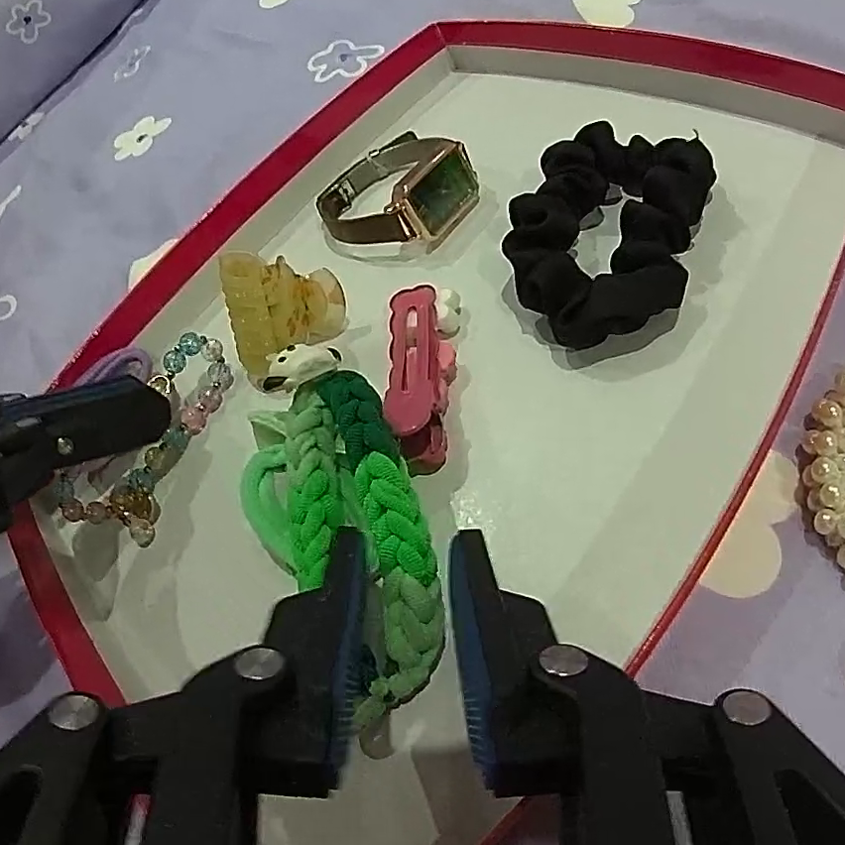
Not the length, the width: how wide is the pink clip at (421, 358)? Around 17 mm across.
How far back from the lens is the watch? 201 mm.
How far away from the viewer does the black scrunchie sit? I'd say 154 mm.
